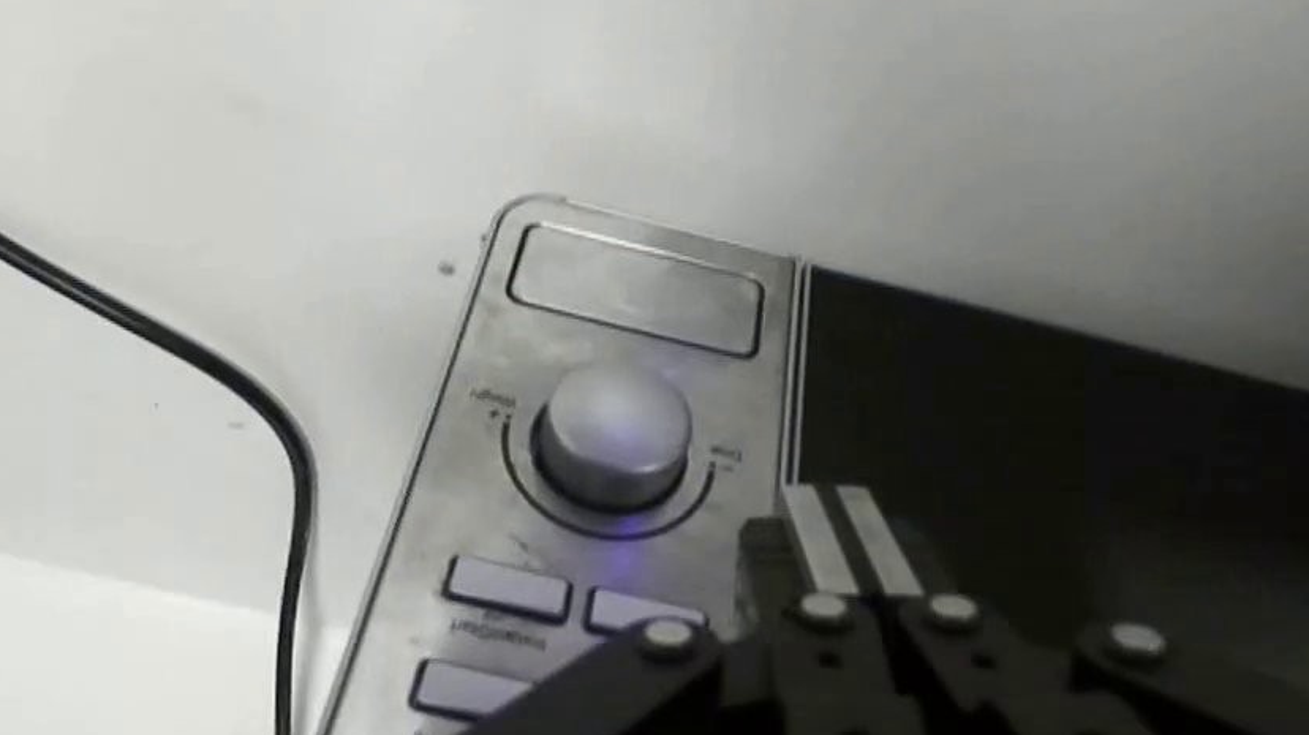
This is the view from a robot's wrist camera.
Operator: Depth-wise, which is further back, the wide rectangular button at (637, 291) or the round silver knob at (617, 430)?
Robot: The wide rectangular button.
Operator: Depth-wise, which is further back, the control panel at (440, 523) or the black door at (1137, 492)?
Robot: The black door.
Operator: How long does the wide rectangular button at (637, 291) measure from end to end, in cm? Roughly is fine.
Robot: 6 cm.
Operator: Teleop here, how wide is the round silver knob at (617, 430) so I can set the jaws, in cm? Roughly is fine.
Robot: 3 cm.
